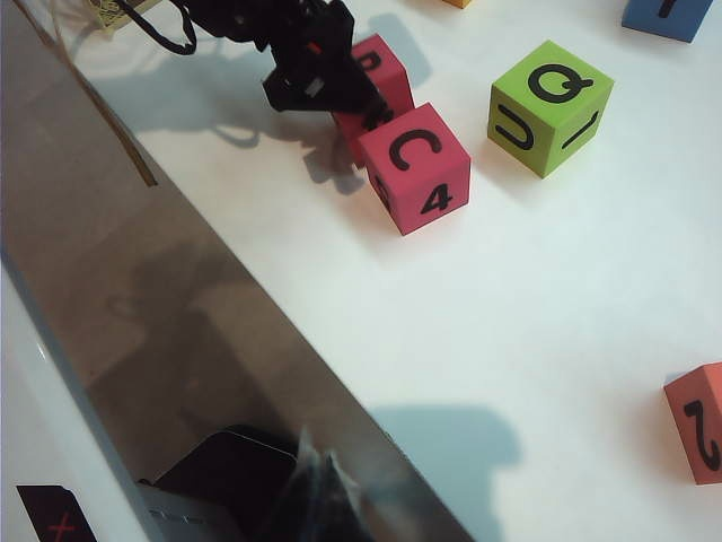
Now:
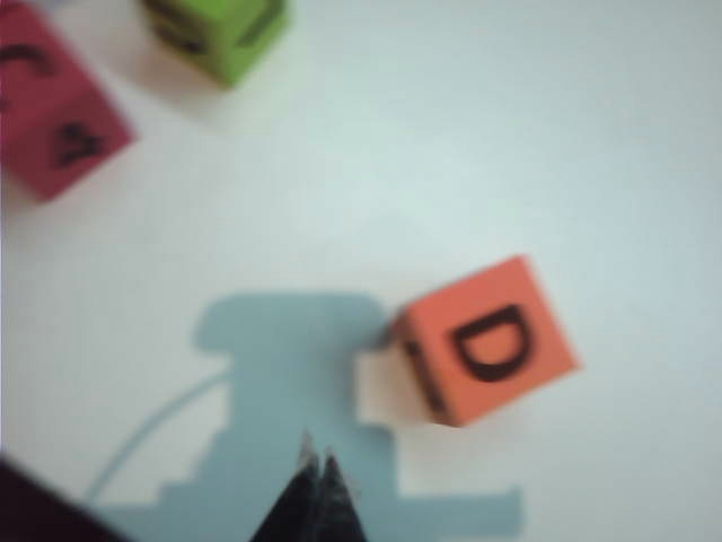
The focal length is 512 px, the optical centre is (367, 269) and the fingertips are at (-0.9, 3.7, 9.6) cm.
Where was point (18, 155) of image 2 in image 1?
[403, 201]
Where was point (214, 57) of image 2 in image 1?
[541, 153]
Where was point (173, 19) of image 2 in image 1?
[516, 122]
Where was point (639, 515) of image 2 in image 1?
out of view
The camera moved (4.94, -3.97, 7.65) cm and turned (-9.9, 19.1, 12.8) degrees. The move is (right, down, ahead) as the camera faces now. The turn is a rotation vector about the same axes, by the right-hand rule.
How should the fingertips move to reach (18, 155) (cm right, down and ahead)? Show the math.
Same point in image 1: (403, 201)
Lens distortion: small
Corrected for the turn = (403, 201) rotated by (9.9, -19.1, -12.8) degrees = (200, 116)
Disparity in x = 200 - 18 = 182 px
Pixels from centre = 200 - 367 = -167 px
Depth = (focal length × move right - pixels from centre × move ahead) / disparity = (512 × 4.94 - (-167) × 7.65) / 182 = (2529.28 - (-1277.55)) / 182 = 3806.83 / 182 = 20.9 cm
Right of the camera = (x - centre x) × depth / focal length = (18 - 367) × 20.9 / 512 = -14.2 cm
Down from the camera = (y - centre y) × depth / focal length = (155 - 269) × 20.9 / 512 = -4.7 cm
Offset = (right, down, depth) - fingertips = (-14.2, -4.7, 20.9) - (-0.9, 3.7, 9.6) = (-13.3, -8.4, 11.3) cm
Would closing now pinch that exact spot? no
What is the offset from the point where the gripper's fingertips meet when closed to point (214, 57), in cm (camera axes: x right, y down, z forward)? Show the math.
Same point in image 1: (541, 153)
Lens distortion: small
Corrected for the turn = (541, 153) rotated by (9.9, -19.1, -12.8) degrees = (330, 45)
Disparity in x = 330 - 214 = 116 px
Pixels from centre = 330 - 367 = -37 px
Depth = (focal length × move right - pixels from centre × move ahead) / disparity = (512 × 4.94 - (-37) × 7.65) / 116 = (2529.28 - (-283.05)) / 116 = 2812.33 / 116 = 24.2 cm
Right of the camera = (x - centre x) × depth / focal length = (214 - 367) × 24.2 / 512 = -7.2 cm
Down from the camera = (y - centre y) × depth / focal length = (57 - 269) × 24.2 / 512 = -10.0 cm
Offset = (right, down, depth) - fingertips = (-7.2, -10.0, 24.2) - (-0.9, 3.7, 9.6) = (-6.3, -13.7, 14.6) cm
Would closing now pinch that exact spot? no
